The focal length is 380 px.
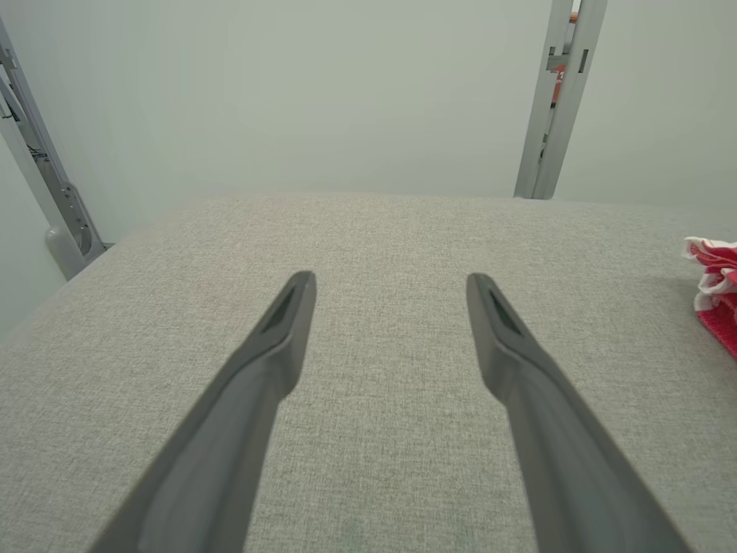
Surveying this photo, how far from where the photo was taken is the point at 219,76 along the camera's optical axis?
2.173 feet

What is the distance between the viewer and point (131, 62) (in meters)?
0.66

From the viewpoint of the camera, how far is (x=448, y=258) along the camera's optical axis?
12.53 inches

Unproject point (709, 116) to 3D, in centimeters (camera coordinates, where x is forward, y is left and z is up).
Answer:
(59.5, -57.8, 27.0)

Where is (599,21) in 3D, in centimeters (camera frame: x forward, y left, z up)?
(54.3, -35.5, 39.2)

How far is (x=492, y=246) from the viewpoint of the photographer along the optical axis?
332mm

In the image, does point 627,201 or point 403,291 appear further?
point 627,201

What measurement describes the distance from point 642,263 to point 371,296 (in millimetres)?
230

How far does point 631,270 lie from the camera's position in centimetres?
29.8

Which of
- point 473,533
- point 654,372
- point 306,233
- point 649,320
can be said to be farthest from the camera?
point 306,233

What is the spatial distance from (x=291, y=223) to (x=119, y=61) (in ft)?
1.91

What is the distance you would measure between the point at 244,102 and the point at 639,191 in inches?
29.90

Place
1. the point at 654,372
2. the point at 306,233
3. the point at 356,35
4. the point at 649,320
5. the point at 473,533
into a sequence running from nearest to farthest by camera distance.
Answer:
the point at 473,533, the point at 654,372, the point at 649,320, the point at 306,233, the point at 356,35

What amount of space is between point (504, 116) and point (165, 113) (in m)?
0.64

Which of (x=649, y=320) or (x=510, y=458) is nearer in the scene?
(x=510, y=458)

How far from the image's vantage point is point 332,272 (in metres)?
0.31

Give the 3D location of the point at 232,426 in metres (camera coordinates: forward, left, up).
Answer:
(0.064, 0.023, -0.025)

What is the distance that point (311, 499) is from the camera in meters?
0.18

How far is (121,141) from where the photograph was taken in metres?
0.76

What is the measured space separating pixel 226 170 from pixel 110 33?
29.9cm

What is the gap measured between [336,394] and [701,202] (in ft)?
2.72

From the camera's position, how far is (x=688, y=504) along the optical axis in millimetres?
166

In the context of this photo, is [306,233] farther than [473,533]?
Yes
